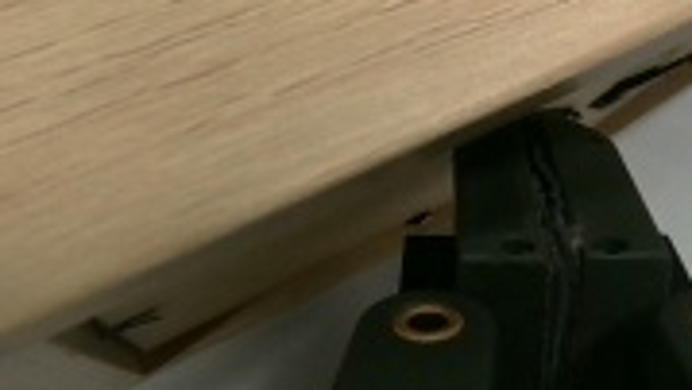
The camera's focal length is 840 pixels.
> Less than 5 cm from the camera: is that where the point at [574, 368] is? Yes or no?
no
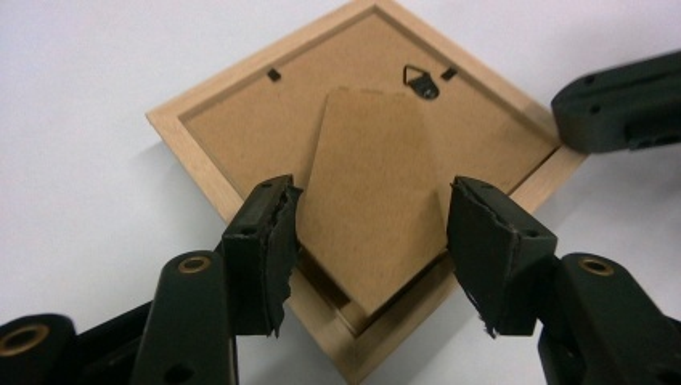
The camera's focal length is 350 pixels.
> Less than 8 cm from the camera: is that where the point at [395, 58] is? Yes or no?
no
